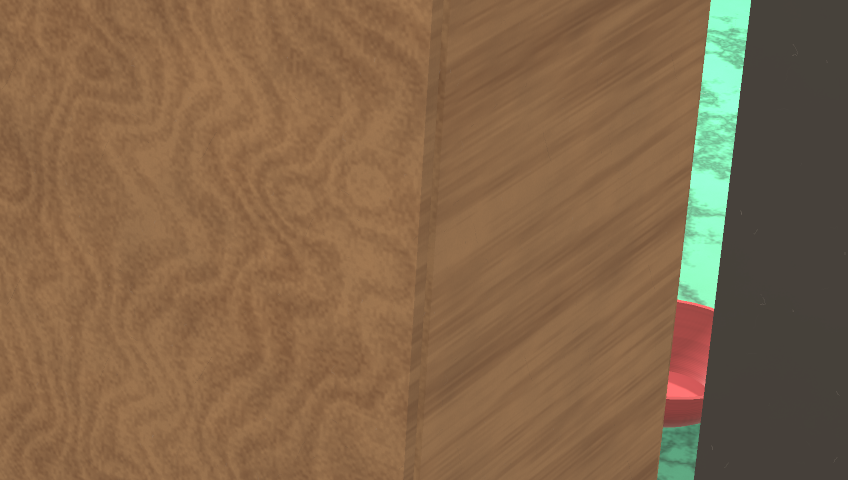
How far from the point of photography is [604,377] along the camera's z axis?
4.651 ft

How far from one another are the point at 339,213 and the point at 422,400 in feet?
0.312

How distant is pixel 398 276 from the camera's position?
4.033 ft

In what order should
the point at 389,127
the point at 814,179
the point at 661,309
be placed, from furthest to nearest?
the point at 661,309 → the point at 814,179 → the point at 389,127

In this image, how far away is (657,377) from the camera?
147.5cm

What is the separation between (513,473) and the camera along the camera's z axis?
136.2 cm

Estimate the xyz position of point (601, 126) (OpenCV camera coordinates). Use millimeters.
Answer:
(84, -54, 1325)

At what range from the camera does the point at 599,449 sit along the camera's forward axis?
1440 millimetres

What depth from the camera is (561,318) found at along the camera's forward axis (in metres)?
1.353

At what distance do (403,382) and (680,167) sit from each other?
0.238 meters

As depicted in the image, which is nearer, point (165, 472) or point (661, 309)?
point (165, 472)

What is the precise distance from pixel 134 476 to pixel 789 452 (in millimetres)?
322

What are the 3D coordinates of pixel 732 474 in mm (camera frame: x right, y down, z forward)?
(152, 116, 1380)

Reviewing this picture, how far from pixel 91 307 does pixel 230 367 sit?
0.085 meters

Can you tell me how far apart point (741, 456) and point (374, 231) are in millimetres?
256

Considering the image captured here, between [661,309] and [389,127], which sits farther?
[661,309]

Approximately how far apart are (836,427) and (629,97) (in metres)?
0.190

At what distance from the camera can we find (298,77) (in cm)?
122.0

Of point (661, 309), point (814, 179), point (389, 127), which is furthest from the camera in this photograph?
point (661, 309)

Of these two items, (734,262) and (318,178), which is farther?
(734,262)

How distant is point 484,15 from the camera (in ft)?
3.923

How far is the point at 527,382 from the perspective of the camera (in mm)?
1344

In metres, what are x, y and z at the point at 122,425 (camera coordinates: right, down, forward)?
(-0.148, 0.091, 1.368)
